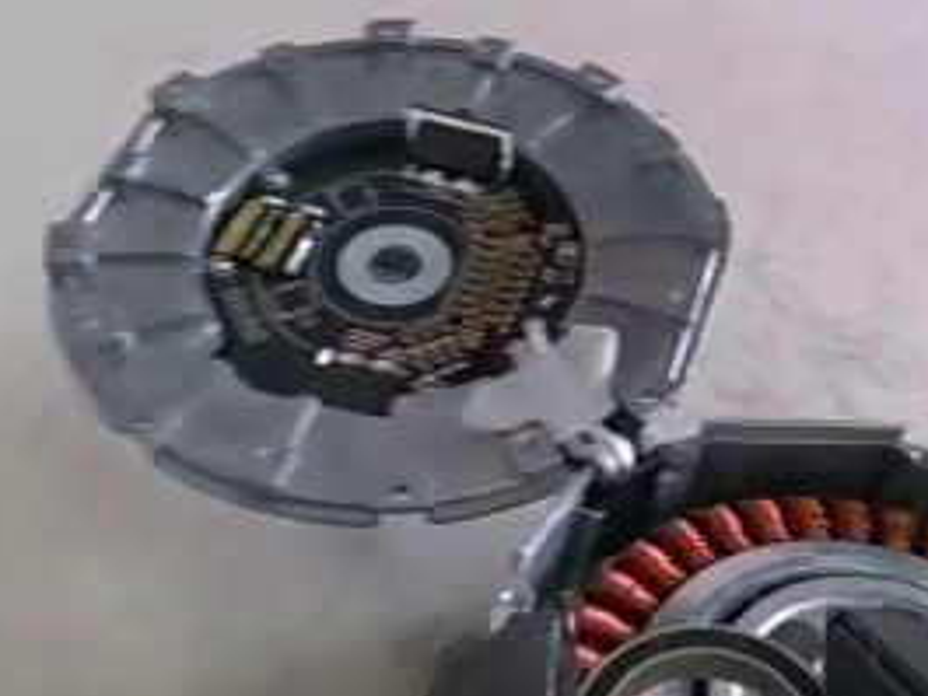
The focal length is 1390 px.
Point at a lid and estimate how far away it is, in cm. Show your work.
Location: (379, 274)
Edges: (71, 214), (696, 338)
Span in the image = sqrt((696 - 71)**2 + (338 - 214)**2) = 637 px
Actual span ~ 8.7 cm
Depth = focal length * actual span / span in the image = 1390 * 8.7 / 637 = 19.0 cm
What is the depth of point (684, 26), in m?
0.30
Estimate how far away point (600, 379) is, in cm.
17.5
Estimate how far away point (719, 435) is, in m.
0.17
